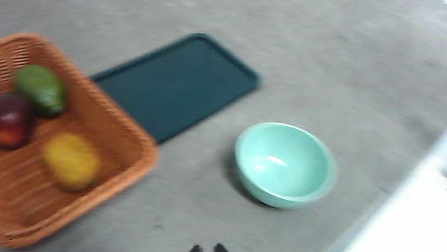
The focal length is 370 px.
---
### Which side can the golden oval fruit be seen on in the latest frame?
Left

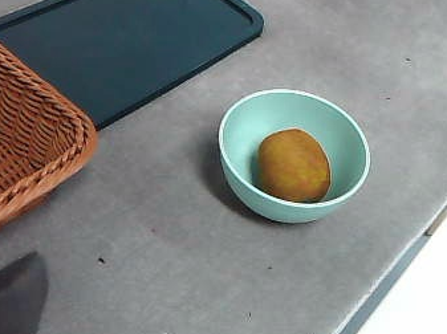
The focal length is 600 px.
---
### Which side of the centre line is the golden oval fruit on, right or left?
Right

